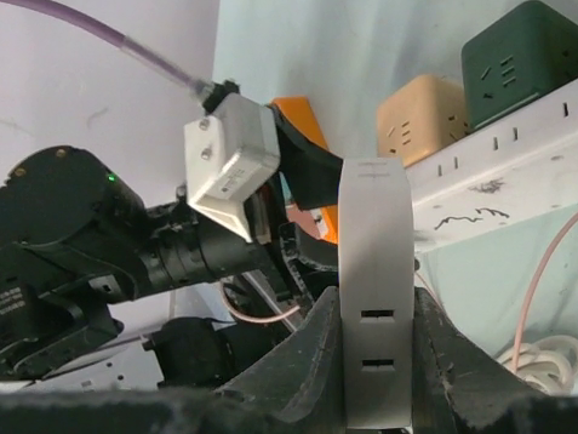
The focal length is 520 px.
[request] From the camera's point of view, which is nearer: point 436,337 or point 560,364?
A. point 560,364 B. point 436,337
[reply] B.
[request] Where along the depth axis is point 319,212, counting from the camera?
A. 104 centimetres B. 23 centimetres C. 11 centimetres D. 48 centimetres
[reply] D.
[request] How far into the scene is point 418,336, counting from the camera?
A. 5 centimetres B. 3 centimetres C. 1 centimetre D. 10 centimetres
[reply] D.
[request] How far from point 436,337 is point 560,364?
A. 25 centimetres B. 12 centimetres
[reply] A.
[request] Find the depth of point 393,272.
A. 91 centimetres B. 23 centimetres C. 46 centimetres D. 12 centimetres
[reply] D.
